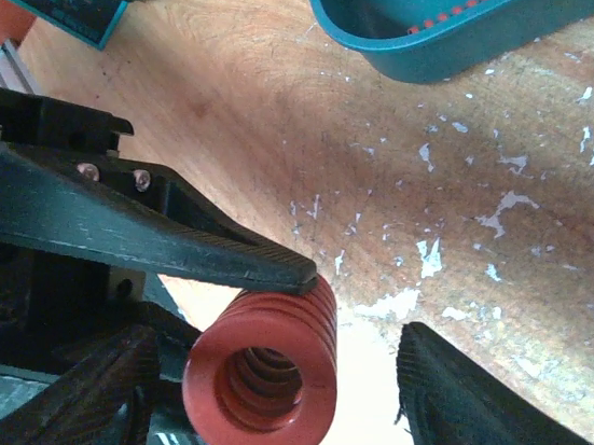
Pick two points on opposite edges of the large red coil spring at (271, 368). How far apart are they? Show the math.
Real size ≈ 2.9 cm
Edges: (184, 368), (336, 368)
Size in the image = 336 - 184 = 152 px
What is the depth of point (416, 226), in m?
0.231
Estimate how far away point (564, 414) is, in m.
0.181
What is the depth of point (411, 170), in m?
0.239
